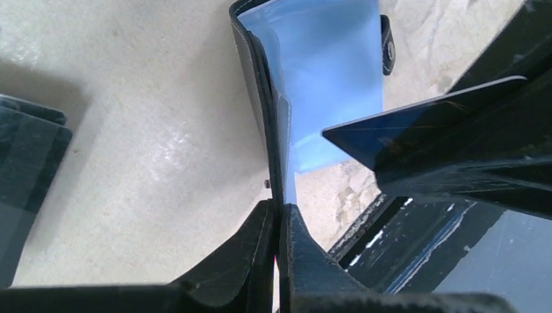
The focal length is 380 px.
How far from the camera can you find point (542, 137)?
0.236ft

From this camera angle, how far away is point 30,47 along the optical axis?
0.167m

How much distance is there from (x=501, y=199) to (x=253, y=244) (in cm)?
7.9

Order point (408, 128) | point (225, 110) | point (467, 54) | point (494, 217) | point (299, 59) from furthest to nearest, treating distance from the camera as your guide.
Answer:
1. point (494, 217)
2. point (467, 54)
3. point (225, 110)
4. point (299, 59)
5. point (408, 128)

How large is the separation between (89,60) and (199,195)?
0.094 metres

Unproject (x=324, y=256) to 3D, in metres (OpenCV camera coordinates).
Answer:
(0.012, 0.024, 0.090)

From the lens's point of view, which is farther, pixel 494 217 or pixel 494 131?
pixel 494 217

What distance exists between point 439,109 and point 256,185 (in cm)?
15.6

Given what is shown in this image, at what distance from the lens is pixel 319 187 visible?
26.0cm

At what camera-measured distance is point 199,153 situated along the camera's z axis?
21.7 centimetres

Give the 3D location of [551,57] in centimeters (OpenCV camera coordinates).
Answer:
(5.6, -2.0, 7.2)

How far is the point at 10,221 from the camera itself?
0.558 feet

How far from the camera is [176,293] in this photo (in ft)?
0.117

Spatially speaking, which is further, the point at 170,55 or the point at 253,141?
the point at 253,141

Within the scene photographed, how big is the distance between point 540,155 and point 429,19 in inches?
7.43

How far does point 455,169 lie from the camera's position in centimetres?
10.1

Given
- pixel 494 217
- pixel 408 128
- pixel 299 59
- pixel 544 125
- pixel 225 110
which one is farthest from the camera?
pixel 494 217

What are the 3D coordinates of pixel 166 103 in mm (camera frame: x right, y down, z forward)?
(-56, -28, 198)

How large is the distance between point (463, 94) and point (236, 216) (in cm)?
17.9

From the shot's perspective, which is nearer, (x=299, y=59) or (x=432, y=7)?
(x=299, y=59)

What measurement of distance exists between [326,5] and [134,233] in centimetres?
16.4

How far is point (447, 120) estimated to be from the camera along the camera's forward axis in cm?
9.9

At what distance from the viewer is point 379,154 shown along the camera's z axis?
4.87 inches
